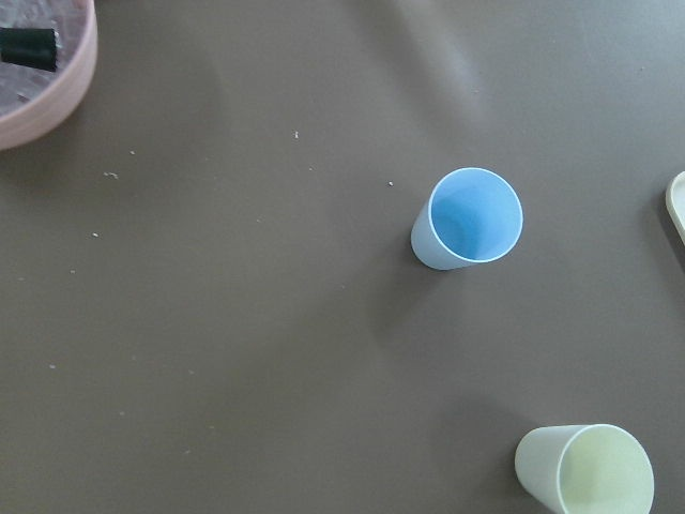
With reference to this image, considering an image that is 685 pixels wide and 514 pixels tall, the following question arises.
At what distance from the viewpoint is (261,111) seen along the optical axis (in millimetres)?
441

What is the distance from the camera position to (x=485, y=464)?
0.405 meters

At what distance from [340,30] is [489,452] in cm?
40.1

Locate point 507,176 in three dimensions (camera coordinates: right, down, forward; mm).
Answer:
(155, -79, 468)

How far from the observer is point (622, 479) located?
1.207ft

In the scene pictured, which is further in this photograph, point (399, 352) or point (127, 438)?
point (399, 352)

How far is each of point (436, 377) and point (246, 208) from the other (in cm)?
21.2

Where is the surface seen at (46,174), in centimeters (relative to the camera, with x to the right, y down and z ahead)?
(-23.8, -6.9, 39.9)

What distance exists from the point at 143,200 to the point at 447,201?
0.251m

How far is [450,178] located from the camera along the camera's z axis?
15.12 inches

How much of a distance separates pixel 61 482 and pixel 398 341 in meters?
0.270

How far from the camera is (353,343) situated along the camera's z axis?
0.409 meters

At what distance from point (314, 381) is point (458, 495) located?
0.146 metres

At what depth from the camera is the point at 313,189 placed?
433 mm

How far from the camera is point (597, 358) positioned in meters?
0.442

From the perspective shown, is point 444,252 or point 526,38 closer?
point 444,252

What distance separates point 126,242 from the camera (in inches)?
15.63

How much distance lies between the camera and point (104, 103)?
0.420 metres

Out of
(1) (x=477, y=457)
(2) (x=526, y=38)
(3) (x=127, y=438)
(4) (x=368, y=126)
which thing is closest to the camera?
(3) (x=127, y=438)

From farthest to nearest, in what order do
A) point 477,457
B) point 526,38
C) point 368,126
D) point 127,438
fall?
point 526,38 → point 368,126 → point 477,457 → point 127,438

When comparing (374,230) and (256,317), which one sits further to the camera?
(374,230)

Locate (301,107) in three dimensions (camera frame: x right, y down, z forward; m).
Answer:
(-0.038, -0.137, 0.449)

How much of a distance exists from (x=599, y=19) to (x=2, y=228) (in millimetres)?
603
